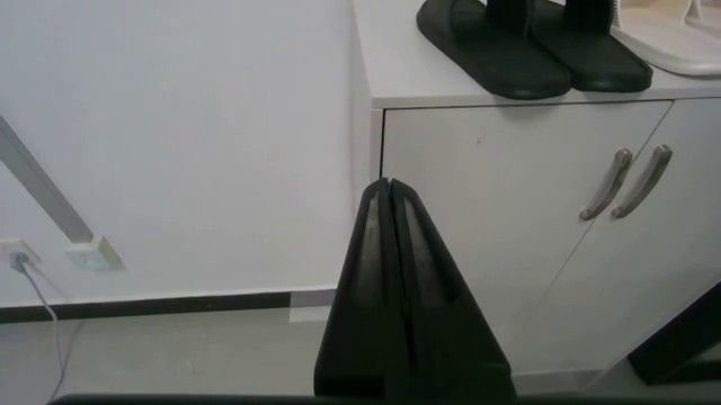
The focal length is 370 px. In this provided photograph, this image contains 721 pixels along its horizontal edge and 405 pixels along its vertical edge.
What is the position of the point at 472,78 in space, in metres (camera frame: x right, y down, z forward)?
(0.104, -0.117, 0.323)

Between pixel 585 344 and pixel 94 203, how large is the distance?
104.2 cm

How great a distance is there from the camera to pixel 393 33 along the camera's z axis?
0.395m

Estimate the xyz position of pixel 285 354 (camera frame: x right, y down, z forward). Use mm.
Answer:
(-190, 394, 984)

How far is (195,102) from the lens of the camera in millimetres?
629

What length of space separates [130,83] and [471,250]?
0.595 m

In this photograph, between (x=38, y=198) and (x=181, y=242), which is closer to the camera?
(x=38, y=198)

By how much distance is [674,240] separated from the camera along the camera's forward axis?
0.497 metres

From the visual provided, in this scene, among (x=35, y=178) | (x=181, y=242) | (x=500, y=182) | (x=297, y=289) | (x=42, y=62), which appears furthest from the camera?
(x=297, y=289)

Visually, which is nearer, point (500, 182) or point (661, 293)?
point (500, 182)

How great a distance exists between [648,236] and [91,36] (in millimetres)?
851

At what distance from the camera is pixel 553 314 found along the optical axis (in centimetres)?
61.3

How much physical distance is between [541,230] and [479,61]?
0.773ft

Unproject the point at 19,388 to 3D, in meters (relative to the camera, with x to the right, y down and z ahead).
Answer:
(-0.838, 0.449, 0.908)

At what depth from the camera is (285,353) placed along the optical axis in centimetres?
98.6

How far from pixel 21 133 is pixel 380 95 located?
0.698 m

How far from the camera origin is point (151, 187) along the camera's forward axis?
74.0 cm

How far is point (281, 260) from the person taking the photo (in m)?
0.929

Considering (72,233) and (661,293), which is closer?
(661,293)

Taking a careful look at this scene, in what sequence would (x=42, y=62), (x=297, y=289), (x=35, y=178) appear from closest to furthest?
(x=42, y=62) < (x=35, y=178) < (x=297, y=289)

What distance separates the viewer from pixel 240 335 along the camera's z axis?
1012mm

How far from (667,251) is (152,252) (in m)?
1.000

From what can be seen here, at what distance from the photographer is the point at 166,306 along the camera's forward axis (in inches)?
39.69
